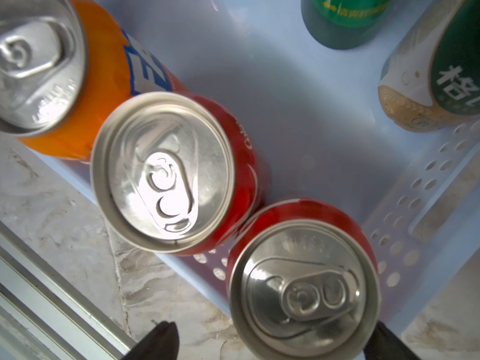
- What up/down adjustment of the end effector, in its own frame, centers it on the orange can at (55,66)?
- Shift 9.2cm up.
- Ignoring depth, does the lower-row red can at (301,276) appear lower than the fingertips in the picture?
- No.
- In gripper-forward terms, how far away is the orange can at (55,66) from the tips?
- 3.2cm or so.
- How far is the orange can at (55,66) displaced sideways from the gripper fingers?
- 8.0cm left, approximately.
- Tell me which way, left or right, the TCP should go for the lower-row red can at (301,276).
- Looks like right.
